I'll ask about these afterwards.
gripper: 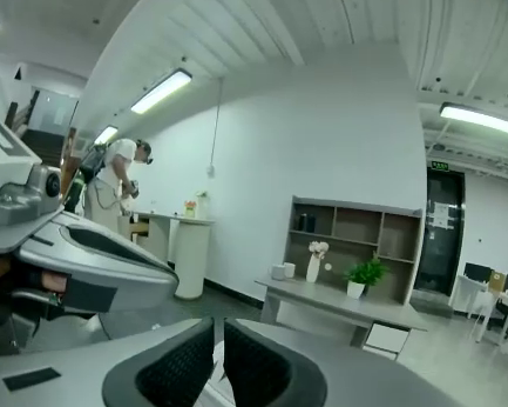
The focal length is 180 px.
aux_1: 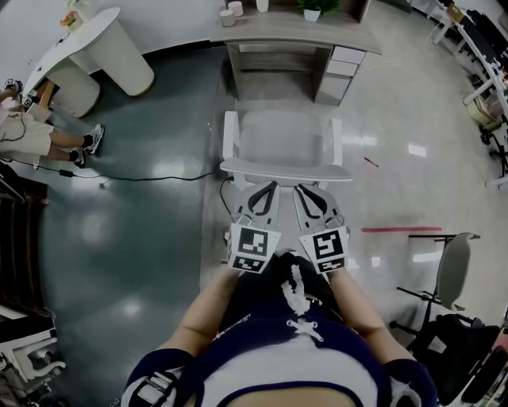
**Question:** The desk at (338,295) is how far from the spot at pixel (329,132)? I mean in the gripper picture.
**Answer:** Approx. 1.22 m.

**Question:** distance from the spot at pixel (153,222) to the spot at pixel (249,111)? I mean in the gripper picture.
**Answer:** Approx. 1.57 m.

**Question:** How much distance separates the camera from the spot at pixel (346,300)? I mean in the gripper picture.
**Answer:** Approx. 0.90 m.

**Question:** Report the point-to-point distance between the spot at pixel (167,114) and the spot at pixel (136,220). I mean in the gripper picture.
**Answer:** Approx. 1.90 m.

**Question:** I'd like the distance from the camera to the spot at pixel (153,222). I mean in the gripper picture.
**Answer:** Approx. 1.67 m.

